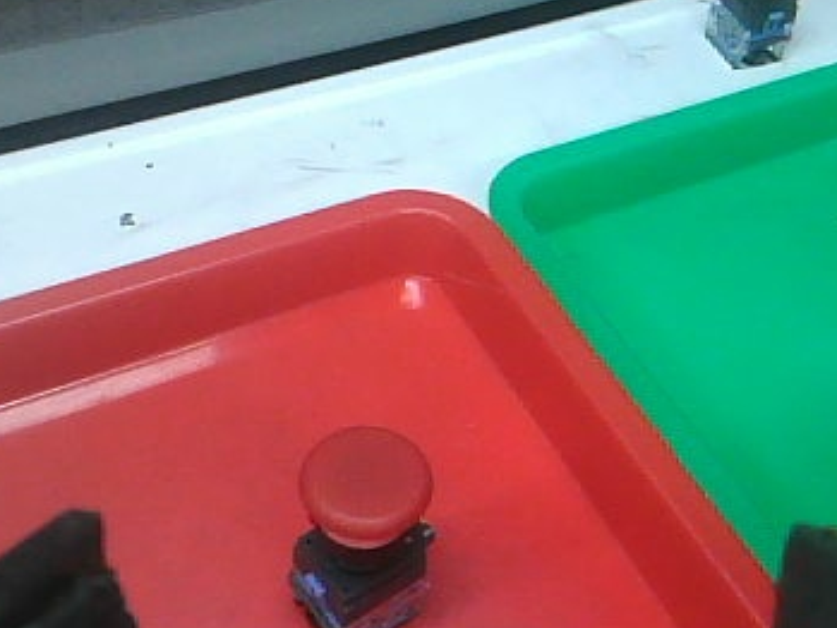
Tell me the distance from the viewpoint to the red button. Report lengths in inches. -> 13 inches.
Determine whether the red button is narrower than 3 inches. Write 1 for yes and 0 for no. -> 1
